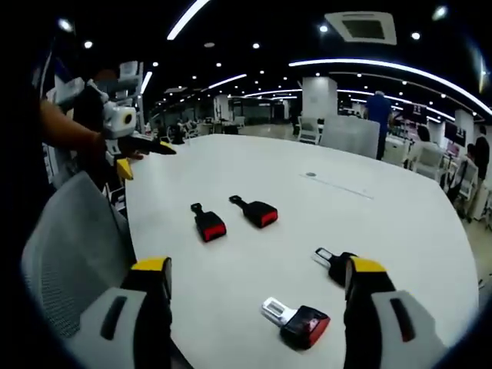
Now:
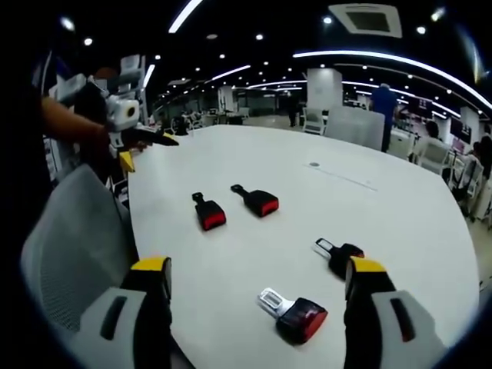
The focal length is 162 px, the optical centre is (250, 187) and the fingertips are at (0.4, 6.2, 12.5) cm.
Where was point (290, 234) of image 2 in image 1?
[289, 244]
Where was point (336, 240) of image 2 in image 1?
[335, 249]
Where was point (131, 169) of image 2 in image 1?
[128, 176]
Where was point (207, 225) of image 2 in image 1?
[207, 236]
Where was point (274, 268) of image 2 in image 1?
[275, 278]
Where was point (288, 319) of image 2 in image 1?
[292, 327]
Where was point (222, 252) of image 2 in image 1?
[223, 263]
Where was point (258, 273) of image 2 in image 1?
[260, 281]
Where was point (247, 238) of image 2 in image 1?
[248, 249]
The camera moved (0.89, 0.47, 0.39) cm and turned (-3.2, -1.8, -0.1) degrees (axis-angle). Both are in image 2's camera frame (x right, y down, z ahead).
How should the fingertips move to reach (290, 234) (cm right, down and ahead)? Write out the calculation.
Same point in image 1: (289, 244)
Lens distortion: small
Without the rotation = (289, 244) rotated by (3.2, 1.8, 0.1) degrees = (294, 234)
Disparity in x = 294 − 290 = 4 px, too small to triangulate
Estimated depth ≈ 28.1 cm
Right of the camera ≈ 7.2 cm
Down from the camera ≈ 8.5 cm
From the fingertips = (right, down, depth) − fingertips = (7.2, 8.5, 28.1) − (0.4, 6.2, 12.5) = (6.8, 2.3, 15.6) cm
Between the fingers? no
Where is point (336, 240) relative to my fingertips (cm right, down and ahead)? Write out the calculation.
Same point in image 1: (335, 249)
Lens distortion: too large to triangulate
Estimated depth ≈ 25.3 cm
Right of the camera ≈ 15.5 cm
Down from the camera ≈ 9.5 cm
From the fingertips = (right, down, depth) − fingertips = (15.5, 9.5, 25.3) − (0.4, 6.2, 12.5) = (15.1, 3.3, 12.8) cm
Between the fingers? no
